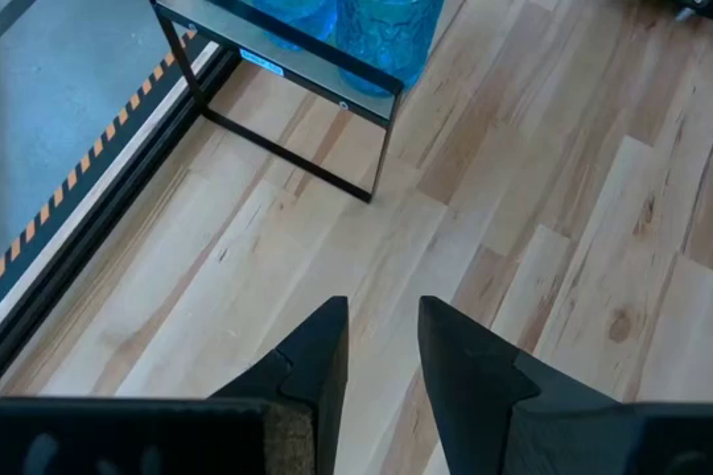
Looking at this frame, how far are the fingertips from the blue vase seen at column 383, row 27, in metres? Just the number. 0.188
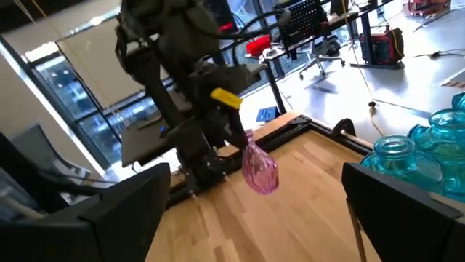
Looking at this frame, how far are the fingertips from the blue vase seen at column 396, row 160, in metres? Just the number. 0.145
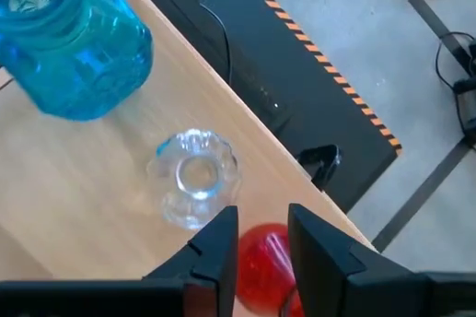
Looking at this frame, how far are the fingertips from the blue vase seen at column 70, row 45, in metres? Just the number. 0.121
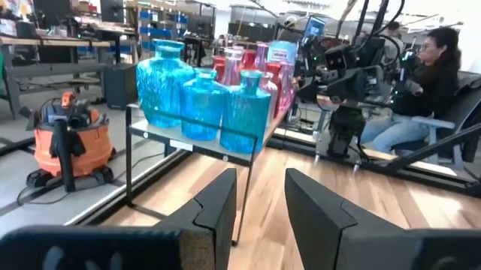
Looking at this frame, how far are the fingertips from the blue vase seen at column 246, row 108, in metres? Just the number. 0.209
